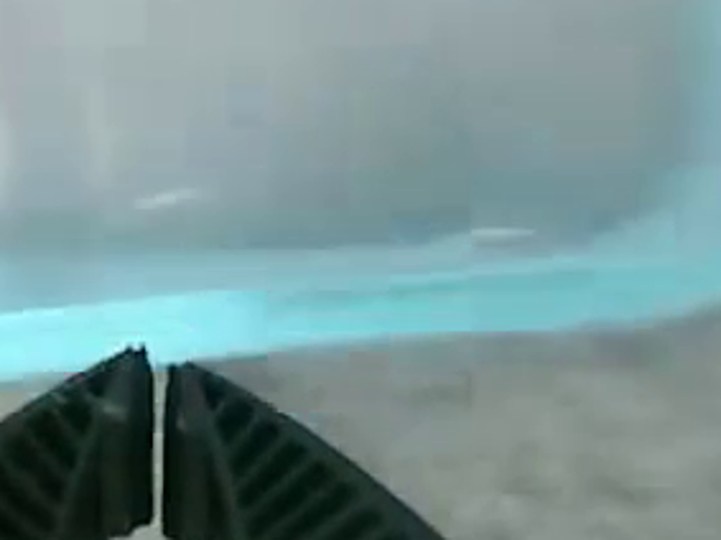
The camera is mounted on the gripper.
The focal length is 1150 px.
Question: i need the depth for the spot at (620, 329)
Use inches. Answer in a sentence.
Answer: From where the picture was taken, the spot at (620, 329) is about 7.0 in away.

Question: How far is the spot at (464, 26) to the spot at (515, 411), in inches? Answer in a sentence.
Answer: Measured in 3D, the distance from the spot at (464, 26) to the spot at (515, 411) is 2.4 in.

Question: dist the spot at (556, 523) to the spot at (149, 266), in inches? Answer in a sentence.
Answer: Taking depth into account, the spot at (556, 523) and the spot at (149, 266) are 3.0 in apart.

